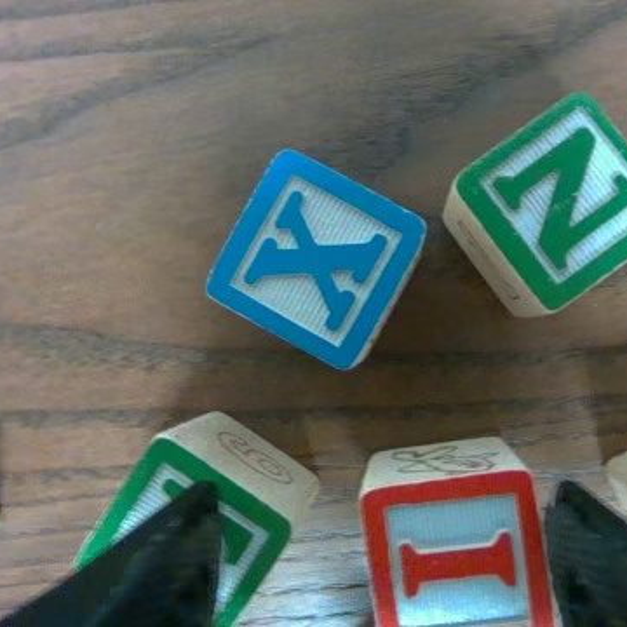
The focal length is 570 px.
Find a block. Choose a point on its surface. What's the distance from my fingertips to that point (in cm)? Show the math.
Where the fingertips would meet: pixel (372, 514), depth ≈ 9.5 cm
Block: pixel (323, 249), depth ≈ 9.9 cm
Forward = object depth − fingertip depth = 9.9 − 9.5 = 0.4 cm
Right of the fingertips ≈ -0.9 cm
Down from the fingertips ≈ -4.5 cm
Straight-line distance = √(forward² + right² + down²) = √(0.4² + (-0.9)² + (-4.5)²) = 4.6 cm
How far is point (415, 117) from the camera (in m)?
0.130
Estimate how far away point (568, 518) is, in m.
0.080
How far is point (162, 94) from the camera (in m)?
0.134
